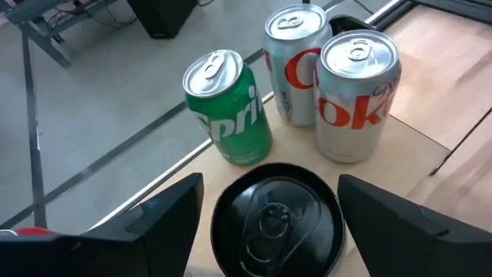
Tallying items from right to left across the image, does the silver can at (357, 71) get tallied before the green can at (224, 102)?
Answer: Yes.
If a person has spotted the silver can at (357, 71), is looking leftward in the picture the right advice for finding the green can at (224, 102)?
Answer: Yes.
